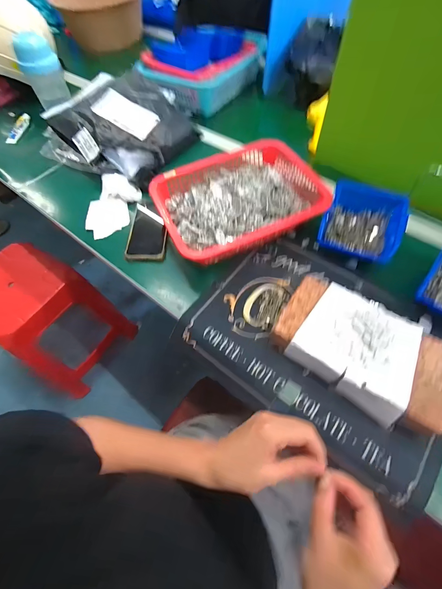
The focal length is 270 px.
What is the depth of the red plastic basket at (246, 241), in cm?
52.1
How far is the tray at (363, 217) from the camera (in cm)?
48.6
